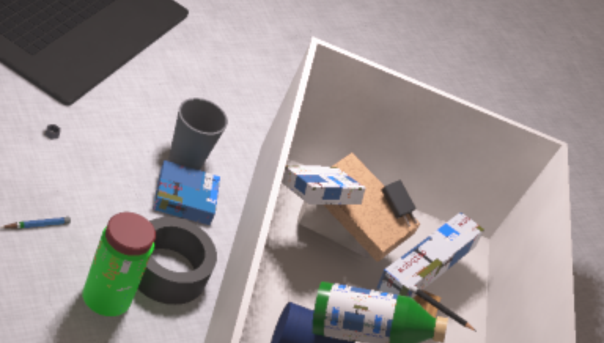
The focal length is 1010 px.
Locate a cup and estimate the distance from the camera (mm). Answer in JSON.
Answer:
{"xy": [194, 142], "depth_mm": 1409}

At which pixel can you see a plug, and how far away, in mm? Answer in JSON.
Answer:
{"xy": [400, 200], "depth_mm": 1393}

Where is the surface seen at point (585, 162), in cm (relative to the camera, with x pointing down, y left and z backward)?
(-1.5, -51.9, -185.4)

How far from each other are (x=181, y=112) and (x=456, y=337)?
50.5 cm

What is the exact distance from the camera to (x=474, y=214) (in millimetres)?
1575

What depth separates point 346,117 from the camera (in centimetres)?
149.1

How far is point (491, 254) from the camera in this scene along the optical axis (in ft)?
5.140

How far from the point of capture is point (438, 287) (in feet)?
4.877

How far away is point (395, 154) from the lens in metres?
1.522

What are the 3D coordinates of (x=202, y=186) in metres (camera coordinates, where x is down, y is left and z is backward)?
(0.021, 0.140, -1.419)

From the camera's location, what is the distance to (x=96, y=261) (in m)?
1.189

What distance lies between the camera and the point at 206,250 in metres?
1.311

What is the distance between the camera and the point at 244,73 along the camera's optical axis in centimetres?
167.1
